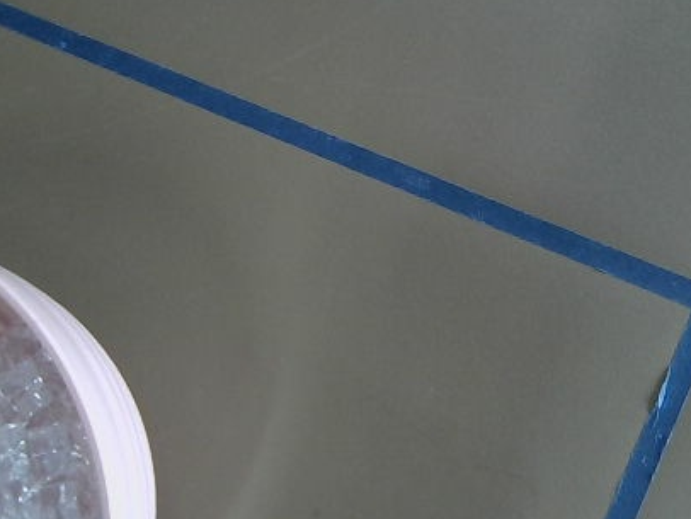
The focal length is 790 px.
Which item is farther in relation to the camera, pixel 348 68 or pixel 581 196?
pixel 348 68

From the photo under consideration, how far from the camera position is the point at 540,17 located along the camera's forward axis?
0.307m

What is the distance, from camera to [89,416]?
0.766 feet

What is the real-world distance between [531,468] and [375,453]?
0.199 ft

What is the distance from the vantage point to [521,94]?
30.7 centimetres

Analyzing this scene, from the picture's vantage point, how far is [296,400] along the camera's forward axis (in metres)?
0.317

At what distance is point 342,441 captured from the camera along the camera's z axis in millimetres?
313

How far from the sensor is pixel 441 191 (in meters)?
0.311

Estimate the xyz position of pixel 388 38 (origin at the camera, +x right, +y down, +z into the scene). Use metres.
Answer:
(0.018, -0.091, 0.320)

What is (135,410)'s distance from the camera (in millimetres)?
283

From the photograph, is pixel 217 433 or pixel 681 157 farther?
pixel 217 433

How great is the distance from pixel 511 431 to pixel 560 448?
0.064ft

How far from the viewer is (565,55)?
30.4 cm

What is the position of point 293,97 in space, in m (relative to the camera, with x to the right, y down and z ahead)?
(-0.021, -0.067, 0.327)

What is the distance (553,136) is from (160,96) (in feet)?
0.541

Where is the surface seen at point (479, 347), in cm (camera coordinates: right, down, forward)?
(5.2, 3.4, 30.4)

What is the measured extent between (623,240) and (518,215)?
1.63 inches

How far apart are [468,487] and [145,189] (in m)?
0.179

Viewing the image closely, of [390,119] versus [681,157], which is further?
[390,119]

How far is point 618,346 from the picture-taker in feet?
0.961

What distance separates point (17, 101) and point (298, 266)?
0.479 feet
